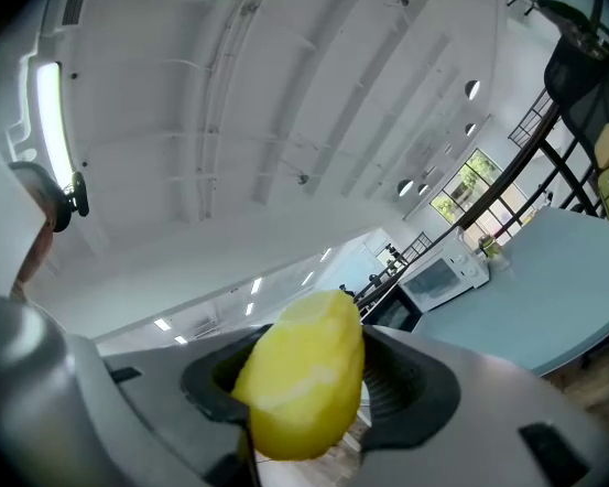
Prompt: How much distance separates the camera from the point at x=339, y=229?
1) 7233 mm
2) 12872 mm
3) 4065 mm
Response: 3

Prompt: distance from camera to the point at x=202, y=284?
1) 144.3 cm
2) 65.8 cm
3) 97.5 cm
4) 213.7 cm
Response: 4

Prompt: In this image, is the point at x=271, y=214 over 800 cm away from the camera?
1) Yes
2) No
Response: 2

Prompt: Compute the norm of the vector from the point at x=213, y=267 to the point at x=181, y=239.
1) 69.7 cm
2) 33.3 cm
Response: 1

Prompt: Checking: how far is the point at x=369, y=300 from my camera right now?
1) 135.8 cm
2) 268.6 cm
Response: 1

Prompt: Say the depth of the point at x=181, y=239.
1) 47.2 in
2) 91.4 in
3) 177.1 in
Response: 2

